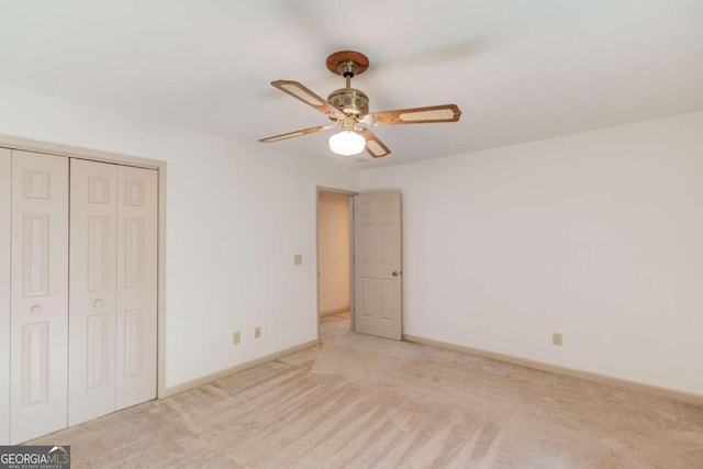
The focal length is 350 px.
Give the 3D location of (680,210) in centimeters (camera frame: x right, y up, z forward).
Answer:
(273, 20, 291)

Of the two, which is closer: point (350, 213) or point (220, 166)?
point (220, 166)

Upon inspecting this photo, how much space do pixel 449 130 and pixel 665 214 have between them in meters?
1.94

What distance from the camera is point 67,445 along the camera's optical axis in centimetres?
230

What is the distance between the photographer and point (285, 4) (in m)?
1.50

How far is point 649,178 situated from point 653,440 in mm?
2075

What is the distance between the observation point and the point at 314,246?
4.43 m

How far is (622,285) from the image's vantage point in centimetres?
318

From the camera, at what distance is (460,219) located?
4191 mm

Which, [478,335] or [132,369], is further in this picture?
[478,335]

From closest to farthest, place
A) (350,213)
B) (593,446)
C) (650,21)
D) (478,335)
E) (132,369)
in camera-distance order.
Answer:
(650,21), (593,446), (132,369), (478,335), (350,213)

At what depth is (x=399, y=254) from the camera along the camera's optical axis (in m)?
4.63

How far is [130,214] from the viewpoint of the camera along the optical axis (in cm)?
283

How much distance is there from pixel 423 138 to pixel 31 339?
3.50 metres

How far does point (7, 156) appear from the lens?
2.27m

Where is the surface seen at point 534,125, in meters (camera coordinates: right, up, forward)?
(1.62, 0.97, 3.12)

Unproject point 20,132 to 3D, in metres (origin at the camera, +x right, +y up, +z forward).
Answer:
(-2.17, 0.67, 2.30)

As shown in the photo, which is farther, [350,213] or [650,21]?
[350,213]

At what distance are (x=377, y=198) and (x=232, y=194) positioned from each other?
2.02 metres

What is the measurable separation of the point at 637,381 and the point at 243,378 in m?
3.57

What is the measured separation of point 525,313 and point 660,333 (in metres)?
1.07

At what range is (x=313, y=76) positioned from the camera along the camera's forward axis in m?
2.13

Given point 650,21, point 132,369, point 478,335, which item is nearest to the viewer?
point 650,21
